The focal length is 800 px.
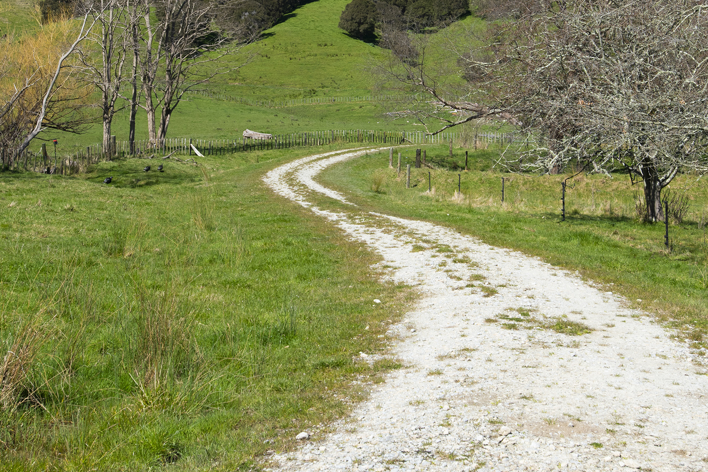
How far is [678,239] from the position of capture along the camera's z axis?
59.0ft

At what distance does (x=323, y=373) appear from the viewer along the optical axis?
8.41m

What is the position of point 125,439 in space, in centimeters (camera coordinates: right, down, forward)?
(-187, 164, 680)

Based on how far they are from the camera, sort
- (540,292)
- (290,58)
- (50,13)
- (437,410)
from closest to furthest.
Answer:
(437,410), (540,292), (50,13), (290,58)

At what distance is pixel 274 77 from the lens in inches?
2859

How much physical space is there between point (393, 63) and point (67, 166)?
18955mm

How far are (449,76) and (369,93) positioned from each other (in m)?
28.7

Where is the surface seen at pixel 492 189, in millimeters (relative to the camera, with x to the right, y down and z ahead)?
(4794, -1649, 27710)

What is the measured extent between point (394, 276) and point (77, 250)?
19.2ft

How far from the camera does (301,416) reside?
7189 millimetres

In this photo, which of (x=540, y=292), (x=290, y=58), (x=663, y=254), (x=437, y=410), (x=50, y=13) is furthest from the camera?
(x=290, y=58)

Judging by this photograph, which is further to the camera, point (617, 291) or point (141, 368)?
point (617, 291)

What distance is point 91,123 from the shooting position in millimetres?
52709

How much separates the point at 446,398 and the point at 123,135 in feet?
169

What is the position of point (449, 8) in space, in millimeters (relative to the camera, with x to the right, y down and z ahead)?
(9060, -21576, 74139)

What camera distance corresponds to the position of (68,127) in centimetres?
3490

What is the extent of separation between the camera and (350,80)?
240 ft

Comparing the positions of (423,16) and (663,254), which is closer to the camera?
(663,254)

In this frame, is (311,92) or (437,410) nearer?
(437,410)

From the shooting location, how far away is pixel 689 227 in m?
20.1

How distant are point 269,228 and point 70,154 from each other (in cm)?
1911

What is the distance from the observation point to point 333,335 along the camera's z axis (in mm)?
9870

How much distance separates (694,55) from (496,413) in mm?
10400
